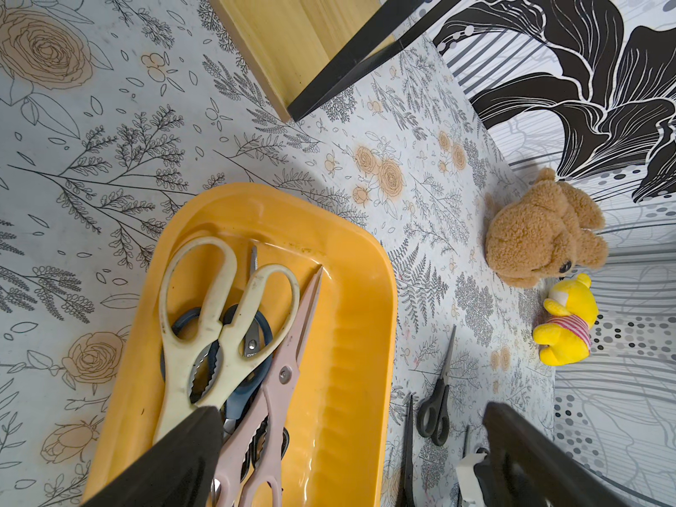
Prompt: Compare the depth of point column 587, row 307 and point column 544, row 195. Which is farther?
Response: Point column 587, row 307

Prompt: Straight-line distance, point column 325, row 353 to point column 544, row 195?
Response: 38.4cm

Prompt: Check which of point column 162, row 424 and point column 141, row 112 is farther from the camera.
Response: Point column 141, row 112

